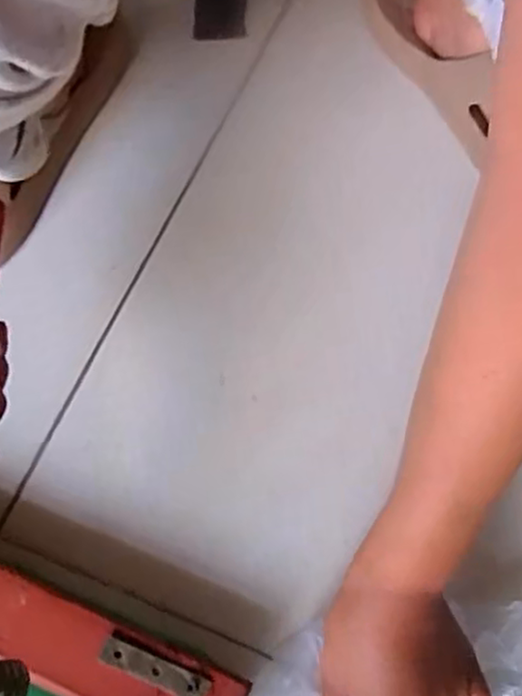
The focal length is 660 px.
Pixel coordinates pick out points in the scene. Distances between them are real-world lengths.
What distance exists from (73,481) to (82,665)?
12.1 centimetres

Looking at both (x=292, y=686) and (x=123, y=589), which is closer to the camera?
(x=292, y=686)

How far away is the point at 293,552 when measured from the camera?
1.379 ft

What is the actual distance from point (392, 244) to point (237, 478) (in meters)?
0.227

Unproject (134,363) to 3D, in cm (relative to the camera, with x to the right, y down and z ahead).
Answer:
(-9.1, 1.4, 49.0)

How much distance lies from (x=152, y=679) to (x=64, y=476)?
0.150 metres

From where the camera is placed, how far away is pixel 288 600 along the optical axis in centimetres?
40.7

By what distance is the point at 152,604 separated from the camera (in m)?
0.412

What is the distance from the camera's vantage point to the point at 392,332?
0.493 meters

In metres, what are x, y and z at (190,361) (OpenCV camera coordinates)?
(-0.050, 0.012, 0.489)

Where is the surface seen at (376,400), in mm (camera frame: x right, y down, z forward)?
(84, 38, 466)

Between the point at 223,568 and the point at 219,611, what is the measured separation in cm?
2.7

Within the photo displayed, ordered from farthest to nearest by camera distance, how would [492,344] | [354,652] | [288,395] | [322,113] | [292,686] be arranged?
1. [322,113]
2. [288,395]
3. [292,686]
4. [354,652]
5. [492,344]

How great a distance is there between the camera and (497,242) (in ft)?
0.859

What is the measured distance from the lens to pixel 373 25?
0.583 metres

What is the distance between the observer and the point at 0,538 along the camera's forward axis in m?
0.411

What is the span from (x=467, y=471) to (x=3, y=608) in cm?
28.4

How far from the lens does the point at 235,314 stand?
0.507m

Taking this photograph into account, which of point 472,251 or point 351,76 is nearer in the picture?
point 472,251

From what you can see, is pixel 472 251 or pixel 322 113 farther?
pixel 322 113

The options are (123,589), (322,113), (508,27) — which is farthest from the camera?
(322,113)

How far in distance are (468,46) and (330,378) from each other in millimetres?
264

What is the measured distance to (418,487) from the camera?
0.306m
